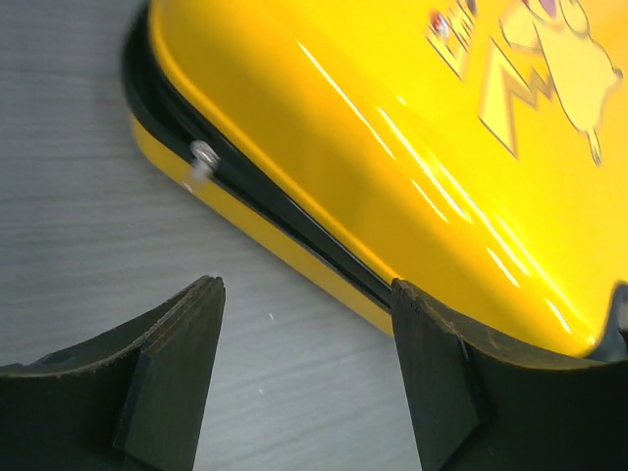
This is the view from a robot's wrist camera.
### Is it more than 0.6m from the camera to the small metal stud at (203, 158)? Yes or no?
No

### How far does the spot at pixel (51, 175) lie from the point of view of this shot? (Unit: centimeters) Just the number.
33.0

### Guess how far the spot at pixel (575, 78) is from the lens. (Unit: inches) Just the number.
11.4

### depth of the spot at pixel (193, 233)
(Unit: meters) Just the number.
0.373

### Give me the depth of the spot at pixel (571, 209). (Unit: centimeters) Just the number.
25.9

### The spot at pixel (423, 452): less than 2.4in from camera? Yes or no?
No

